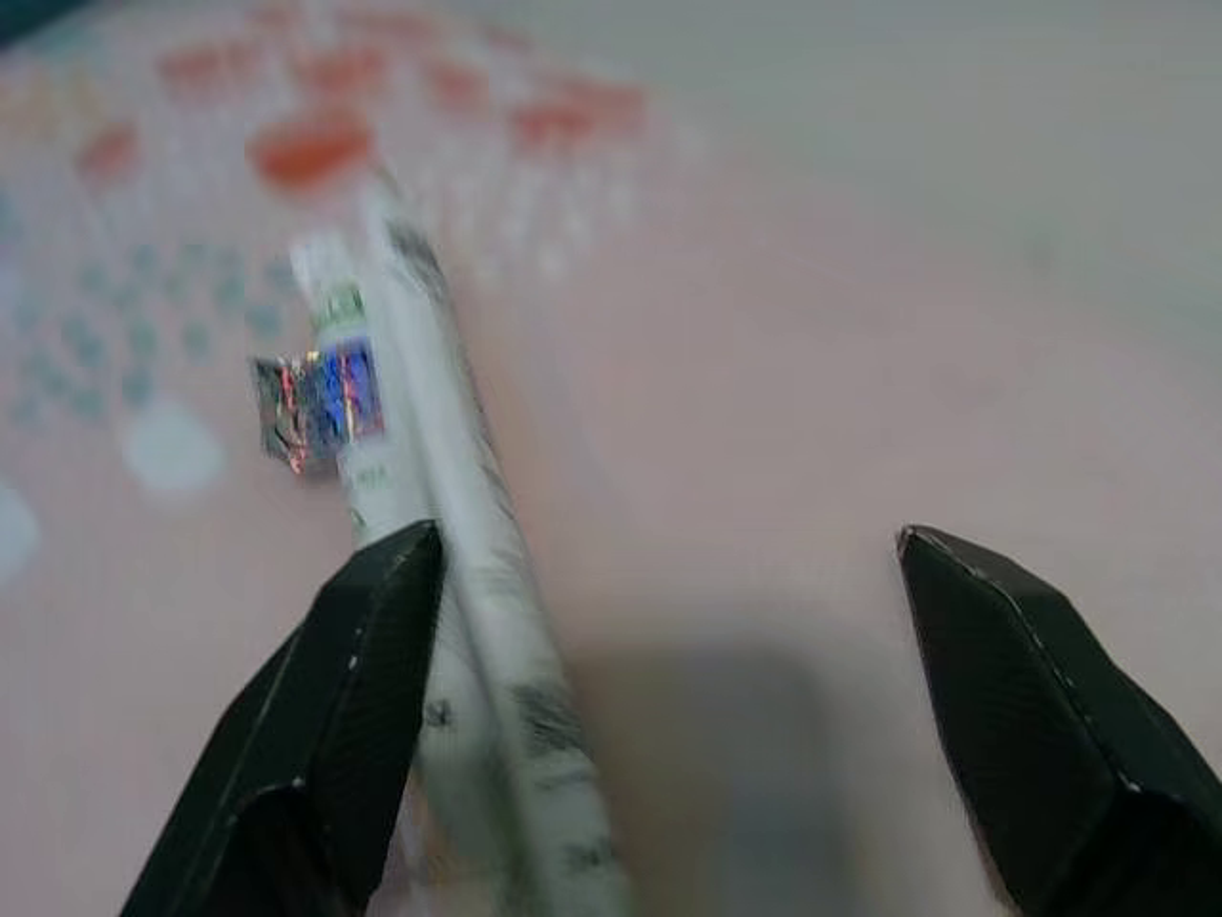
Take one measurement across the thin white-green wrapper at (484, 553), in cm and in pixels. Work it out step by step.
Actual size: about 1.0 cm
Edges: (451, 563), (522, 542)
Apparent size = sqrt((522 - 451)^2 + (563 - 542)^2) = 74 px
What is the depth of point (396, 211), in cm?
16.1
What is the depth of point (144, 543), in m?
0.127
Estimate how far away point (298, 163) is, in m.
0.191
